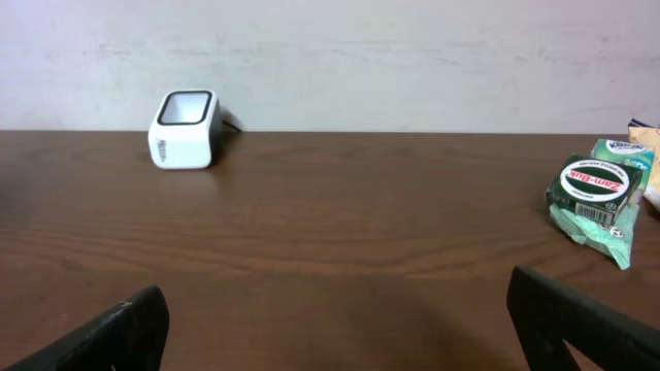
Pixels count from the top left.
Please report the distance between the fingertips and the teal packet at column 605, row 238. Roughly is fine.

37 cm.

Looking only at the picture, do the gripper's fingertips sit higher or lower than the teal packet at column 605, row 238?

Lower.

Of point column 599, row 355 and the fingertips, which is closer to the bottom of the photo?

Point column 599, row 355.

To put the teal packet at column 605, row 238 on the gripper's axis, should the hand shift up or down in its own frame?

Down.

